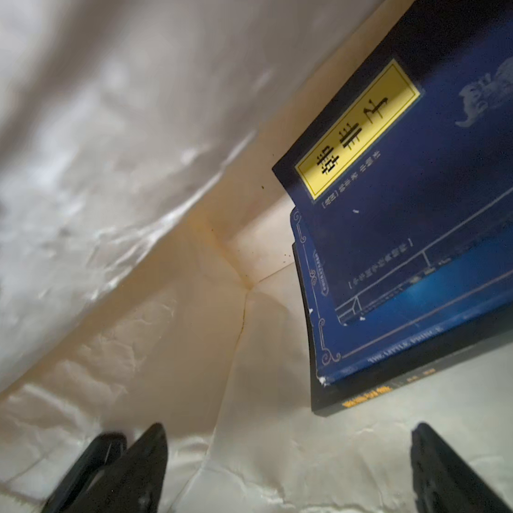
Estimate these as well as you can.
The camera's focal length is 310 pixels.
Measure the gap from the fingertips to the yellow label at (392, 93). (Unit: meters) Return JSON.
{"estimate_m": 0.189}
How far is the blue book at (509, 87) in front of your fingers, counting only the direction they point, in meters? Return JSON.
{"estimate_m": 0.103}
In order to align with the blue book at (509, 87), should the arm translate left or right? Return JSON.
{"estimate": "right"}
